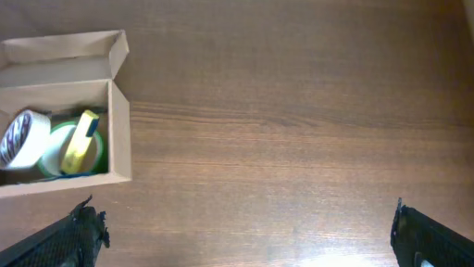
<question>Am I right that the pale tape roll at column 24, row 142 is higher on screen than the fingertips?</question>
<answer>yes</answer>
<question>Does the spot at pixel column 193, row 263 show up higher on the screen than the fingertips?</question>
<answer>no</answer>
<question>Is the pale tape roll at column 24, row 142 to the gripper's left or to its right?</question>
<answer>left</answer>
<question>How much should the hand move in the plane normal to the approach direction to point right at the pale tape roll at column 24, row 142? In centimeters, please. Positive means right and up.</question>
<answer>[-31.2, -13.6]</answer>
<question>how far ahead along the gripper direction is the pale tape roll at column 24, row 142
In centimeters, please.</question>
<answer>28.2</answer>
